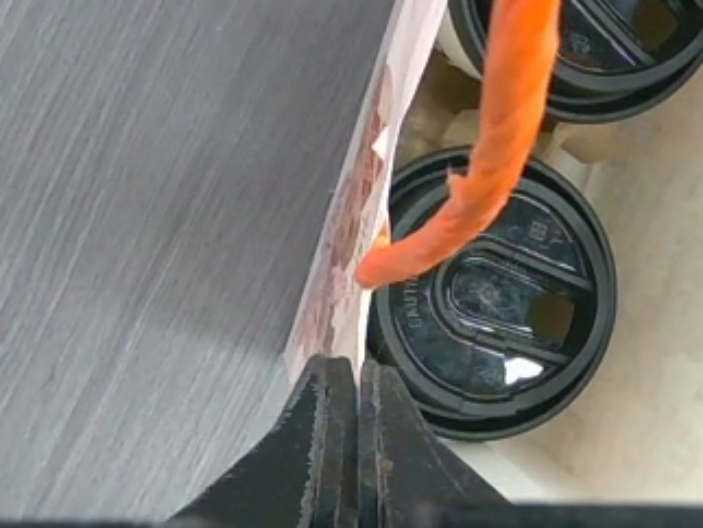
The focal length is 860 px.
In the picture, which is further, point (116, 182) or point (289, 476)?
point (116, 182)

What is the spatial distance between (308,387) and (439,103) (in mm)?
260

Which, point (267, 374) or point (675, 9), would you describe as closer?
point (675, 9)

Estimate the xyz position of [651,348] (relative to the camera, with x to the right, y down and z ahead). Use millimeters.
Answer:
(105, 29, 297)

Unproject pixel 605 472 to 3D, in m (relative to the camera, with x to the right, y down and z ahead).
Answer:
(0.088, 0.072, 0.292)

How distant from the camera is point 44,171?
365mm

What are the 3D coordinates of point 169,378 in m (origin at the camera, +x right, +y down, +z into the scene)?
(-0.080, 0.051, 0.380)

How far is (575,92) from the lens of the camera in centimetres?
27.2

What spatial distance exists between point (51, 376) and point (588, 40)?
258 millimetres

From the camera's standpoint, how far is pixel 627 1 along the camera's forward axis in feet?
0.90

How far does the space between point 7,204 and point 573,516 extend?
0.36 meters

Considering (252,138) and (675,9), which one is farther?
(252,138)

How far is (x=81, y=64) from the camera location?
36.3 centimetres

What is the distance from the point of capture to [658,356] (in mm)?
293

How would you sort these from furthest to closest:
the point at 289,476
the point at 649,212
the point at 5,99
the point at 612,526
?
the point at 5,99 → the point at 649,212 → the point at 289,476 → the point at 612,526

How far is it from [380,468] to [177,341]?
0.30 m

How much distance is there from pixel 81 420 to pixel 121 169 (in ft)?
0.36

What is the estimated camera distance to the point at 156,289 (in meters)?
0.38

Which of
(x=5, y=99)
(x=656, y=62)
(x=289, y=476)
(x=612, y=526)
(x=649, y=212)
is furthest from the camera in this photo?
(x=5, y=99)

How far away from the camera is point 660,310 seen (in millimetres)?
300

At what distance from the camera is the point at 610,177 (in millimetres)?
356

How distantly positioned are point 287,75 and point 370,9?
47 millimetres

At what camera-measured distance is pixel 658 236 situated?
315 millimetres
